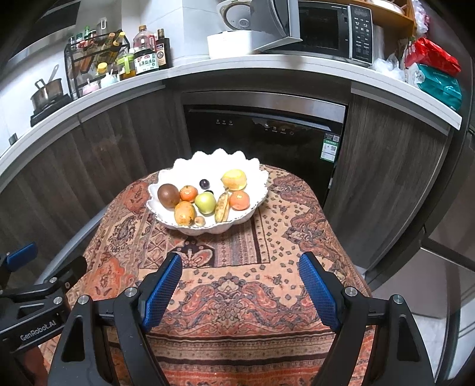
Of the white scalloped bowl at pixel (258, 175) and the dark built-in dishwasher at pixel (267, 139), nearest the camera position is the white scalloped bowl.
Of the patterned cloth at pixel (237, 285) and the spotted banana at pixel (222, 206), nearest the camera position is the patterned cloth.
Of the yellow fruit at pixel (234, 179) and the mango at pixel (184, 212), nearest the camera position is the mango.
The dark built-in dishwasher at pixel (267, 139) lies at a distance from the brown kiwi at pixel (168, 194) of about 35 cm.
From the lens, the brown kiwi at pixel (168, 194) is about 39 cm away.
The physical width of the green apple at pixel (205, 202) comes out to 4 cm.
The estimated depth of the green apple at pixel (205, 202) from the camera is 38 cm.
